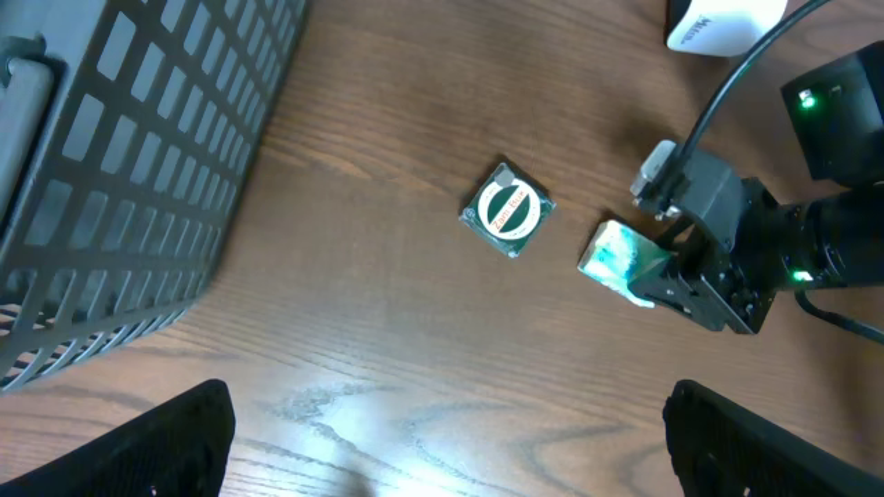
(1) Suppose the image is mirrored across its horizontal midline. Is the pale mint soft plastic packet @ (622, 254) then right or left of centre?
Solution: right
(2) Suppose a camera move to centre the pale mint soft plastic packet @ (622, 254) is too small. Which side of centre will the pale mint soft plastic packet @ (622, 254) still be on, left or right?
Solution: right
